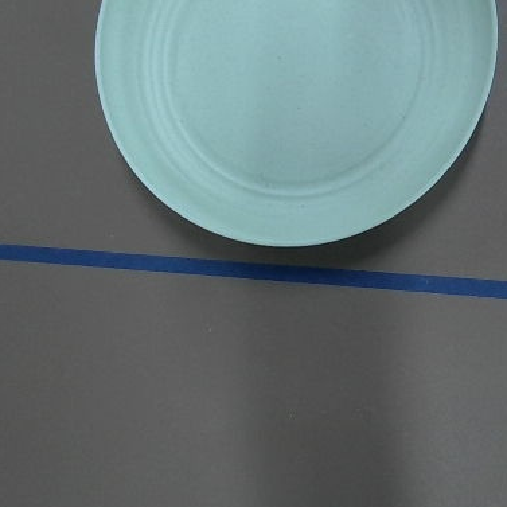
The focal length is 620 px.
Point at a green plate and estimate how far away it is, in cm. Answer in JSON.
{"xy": [296, 71], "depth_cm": 37.4}
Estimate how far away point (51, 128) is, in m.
0.401
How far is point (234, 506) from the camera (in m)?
0.382
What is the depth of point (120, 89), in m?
0.370
